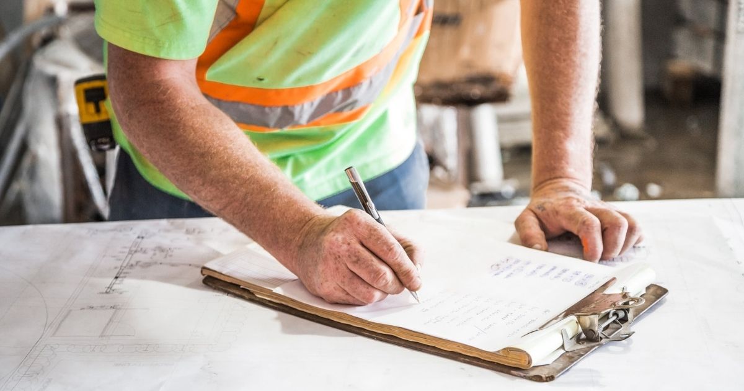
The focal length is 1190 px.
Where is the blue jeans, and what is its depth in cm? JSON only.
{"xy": [173, 207], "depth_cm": 111.1}
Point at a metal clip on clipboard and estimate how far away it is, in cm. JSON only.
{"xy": [599, 318], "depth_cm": 79.4}
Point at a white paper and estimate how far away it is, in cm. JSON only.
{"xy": [462, 288], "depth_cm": 85.8}
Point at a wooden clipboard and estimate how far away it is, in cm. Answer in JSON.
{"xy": [531, 372], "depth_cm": 75.8}
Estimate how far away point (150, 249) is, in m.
0.985
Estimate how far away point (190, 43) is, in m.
0.882
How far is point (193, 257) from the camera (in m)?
0.966
